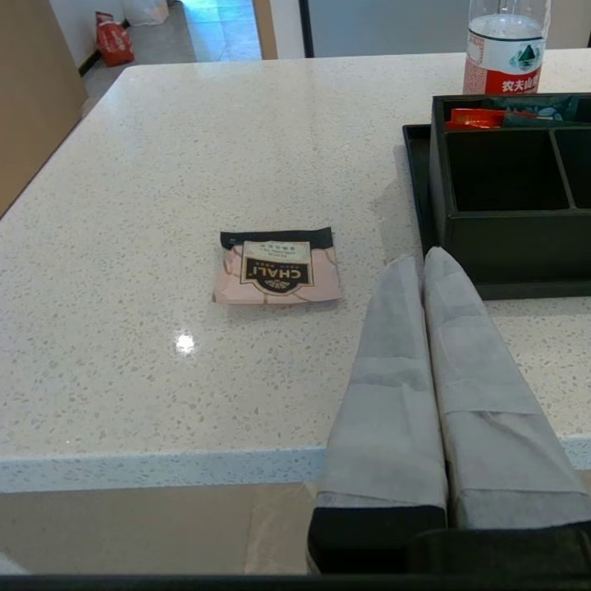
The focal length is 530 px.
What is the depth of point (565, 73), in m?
0.668
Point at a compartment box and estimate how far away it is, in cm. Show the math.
Location: (561, 203)
Endpoints: (562, 123), (564, 277)
Apparent size = √((564 − 562)² + (277 − 123)²) = 154 px
Real size ≈ 11.3 cm
Distance from the camera = focal length × real size / apparent size = 530 × 11.3 / 154 = 38.9 cm
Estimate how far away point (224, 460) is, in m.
0.300
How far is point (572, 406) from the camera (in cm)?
31.0
